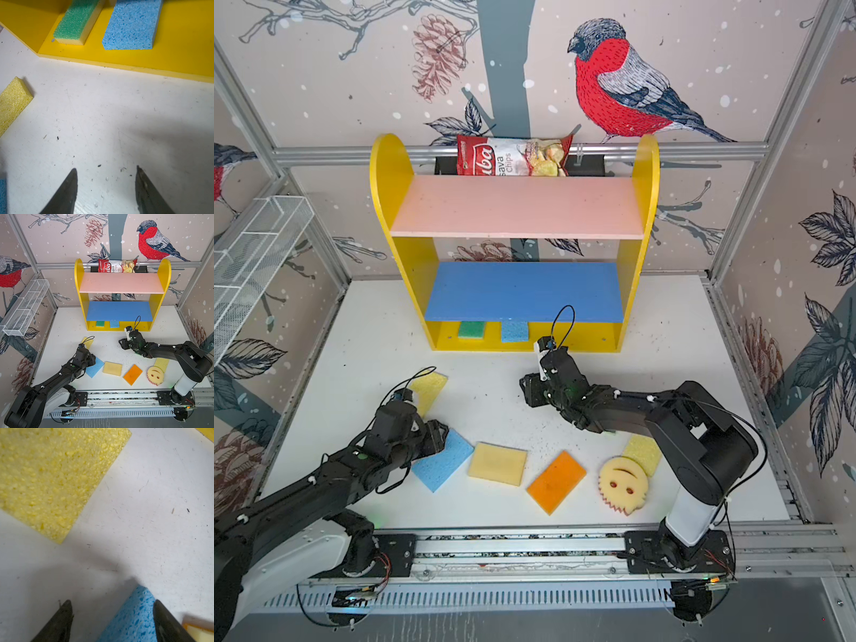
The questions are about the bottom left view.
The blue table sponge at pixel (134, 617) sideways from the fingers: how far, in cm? 2.0 cm right.
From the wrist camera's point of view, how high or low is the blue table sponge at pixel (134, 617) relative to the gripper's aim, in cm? 1.7 cm down.
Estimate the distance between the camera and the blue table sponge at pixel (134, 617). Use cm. 10.4 cm.
